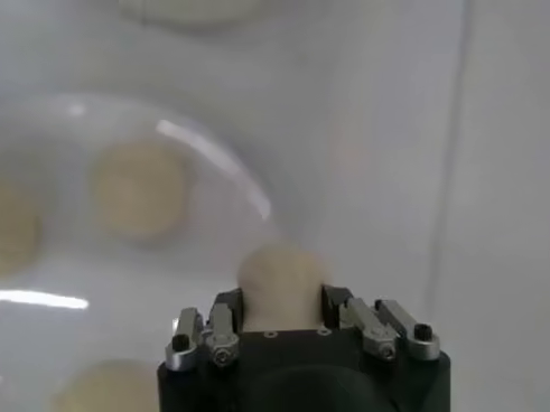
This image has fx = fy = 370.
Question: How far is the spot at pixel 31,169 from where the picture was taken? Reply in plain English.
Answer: The spot at pixel 31,169 sits 282 mm from the camera.

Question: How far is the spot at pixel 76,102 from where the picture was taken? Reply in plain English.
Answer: The spot at pixel 76,102 sits 289 mm from the camera.

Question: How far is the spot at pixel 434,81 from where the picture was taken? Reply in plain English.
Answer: The spot at pixel 434,81 sits 459 mm from the camera.

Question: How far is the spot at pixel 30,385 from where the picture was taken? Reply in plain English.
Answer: The spot at pixel 30,385 sits 279 mm from the camera.

